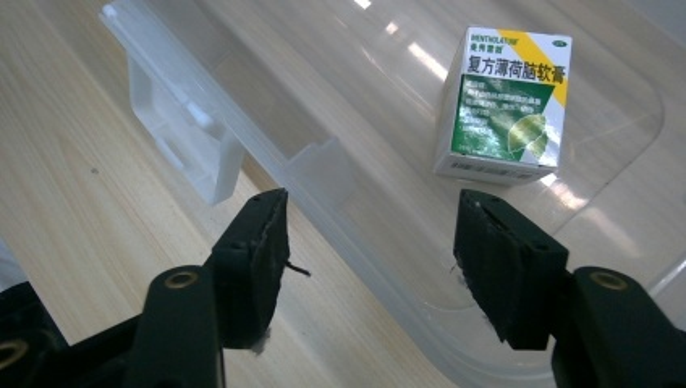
Input: How much distance separates the camera from the spot at [662, 267]?
Output: 180mm
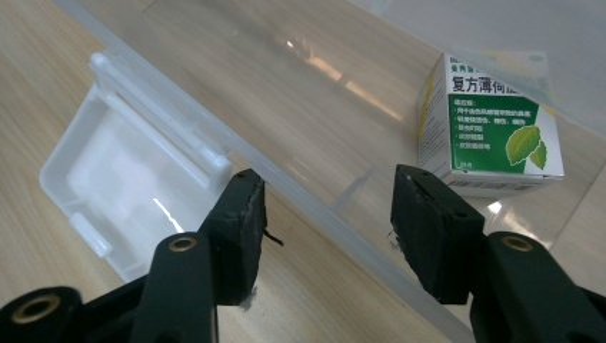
Input: How much distance separates the camera from the spot at [558, 229]?
Output: 166mm
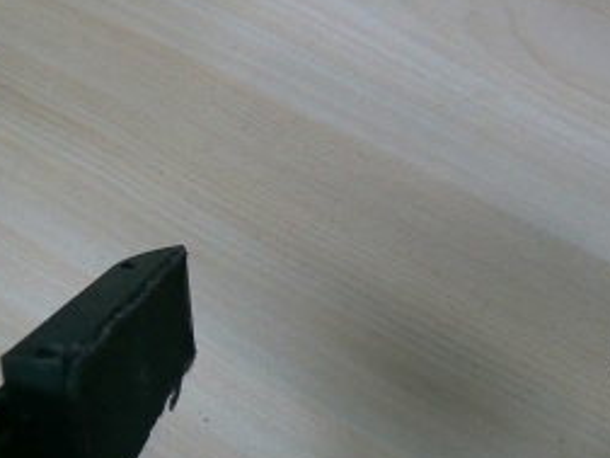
Input: How much distance separates the camera from the spot at [599, 364]?
Output: 145mm
